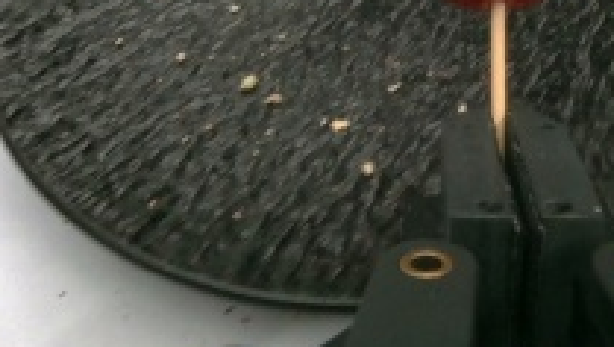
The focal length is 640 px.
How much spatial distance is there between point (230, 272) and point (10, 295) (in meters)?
0.06

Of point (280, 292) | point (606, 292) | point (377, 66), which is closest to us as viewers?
point (606, 292)

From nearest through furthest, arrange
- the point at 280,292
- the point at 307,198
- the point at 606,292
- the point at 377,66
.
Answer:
the point at 606,292 → the point at 280,292 → the point at 307,198 → the point at 377,66

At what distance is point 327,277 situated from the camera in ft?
0.47

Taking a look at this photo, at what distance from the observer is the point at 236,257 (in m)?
0.15

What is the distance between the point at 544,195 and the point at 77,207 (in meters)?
0.11

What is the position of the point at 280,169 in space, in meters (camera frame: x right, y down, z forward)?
(-0.006, -0.001, 0.170)

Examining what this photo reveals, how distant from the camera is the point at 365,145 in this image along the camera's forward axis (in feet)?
0.57

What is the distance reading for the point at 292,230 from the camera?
155 millimetres

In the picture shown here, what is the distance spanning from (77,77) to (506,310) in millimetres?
143

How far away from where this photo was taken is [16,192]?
0.610 feet

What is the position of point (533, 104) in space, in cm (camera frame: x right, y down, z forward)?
(6.5, -2.0, 17.6)

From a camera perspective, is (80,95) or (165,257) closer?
(165,257)

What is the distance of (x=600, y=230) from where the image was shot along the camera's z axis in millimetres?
69

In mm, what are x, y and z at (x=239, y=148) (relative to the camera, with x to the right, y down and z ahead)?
(-17, -7, 174)

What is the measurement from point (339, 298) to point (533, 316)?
0.231ft

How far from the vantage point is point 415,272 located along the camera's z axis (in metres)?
0.07

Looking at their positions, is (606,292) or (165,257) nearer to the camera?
(606,292)

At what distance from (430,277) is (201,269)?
8.7 centimetres

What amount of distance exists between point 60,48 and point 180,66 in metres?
0.03

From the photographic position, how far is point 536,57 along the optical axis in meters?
0.19

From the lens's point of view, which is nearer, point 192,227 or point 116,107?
point 192,227

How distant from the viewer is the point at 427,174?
16.6 centimetres
